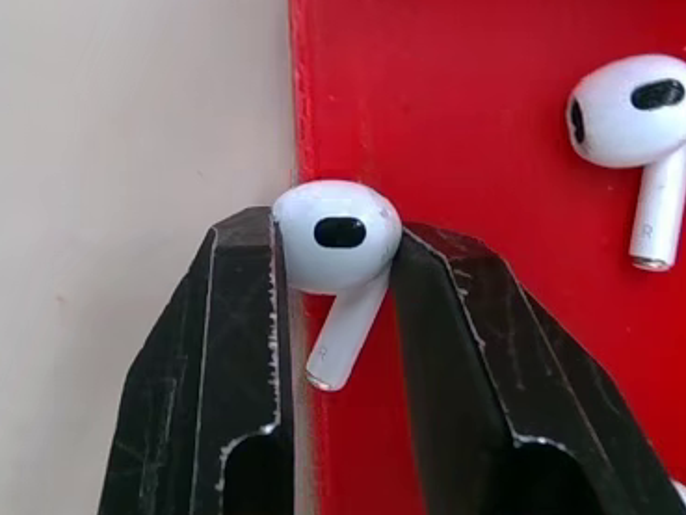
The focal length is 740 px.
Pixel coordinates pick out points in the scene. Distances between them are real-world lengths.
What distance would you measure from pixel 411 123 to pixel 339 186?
0.069ft

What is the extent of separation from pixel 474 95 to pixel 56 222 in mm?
67

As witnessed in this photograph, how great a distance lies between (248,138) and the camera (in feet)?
0.363

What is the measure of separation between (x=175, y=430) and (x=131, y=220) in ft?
0.188

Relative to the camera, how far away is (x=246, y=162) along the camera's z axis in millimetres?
111

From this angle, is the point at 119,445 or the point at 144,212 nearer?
the point at 119,445

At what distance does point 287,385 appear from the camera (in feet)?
0.214

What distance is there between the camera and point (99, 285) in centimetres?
11.3

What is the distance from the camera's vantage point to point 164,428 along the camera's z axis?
0.062 meters

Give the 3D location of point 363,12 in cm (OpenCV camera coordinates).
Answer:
(0.3, -3.7, 10.9)

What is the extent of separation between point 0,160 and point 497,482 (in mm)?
84

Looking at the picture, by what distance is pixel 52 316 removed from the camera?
0.113 meters

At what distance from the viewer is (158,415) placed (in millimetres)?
63

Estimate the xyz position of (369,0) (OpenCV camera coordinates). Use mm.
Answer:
(4, -39, 108)

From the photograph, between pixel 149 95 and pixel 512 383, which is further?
pixel 149 95

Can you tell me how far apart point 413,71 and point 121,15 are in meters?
0.045

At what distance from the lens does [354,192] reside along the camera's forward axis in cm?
9.8

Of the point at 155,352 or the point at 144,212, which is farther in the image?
the point at 144,212

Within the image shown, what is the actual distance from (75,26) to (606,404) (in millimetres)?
88

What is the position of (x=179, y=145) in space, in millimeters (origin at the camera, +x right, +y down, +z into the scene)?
(-25, -17, 110)

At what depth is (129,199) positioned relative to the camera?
0.365 ft
